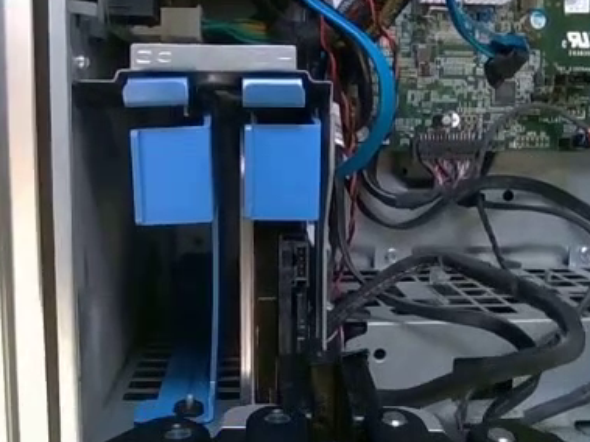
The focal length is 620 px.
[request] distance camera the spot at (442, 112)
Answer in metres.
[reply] About 0.306 meters
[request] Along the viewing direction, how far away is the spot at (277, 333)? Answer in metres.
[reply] About 0.179 meters
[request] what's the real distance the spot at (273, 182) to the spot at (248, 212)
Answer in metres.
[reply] About 0.010 meters
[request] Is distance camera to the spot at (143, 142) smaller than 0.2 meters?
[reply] Yes
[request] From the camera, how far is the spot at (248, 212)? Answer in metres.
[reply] About 0.167 meters
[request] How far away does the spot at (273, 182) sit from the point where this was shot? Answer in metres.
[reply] About 0.167 meters
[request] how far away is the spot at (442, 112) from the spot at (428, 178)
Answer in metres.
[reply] About 0.033 meters
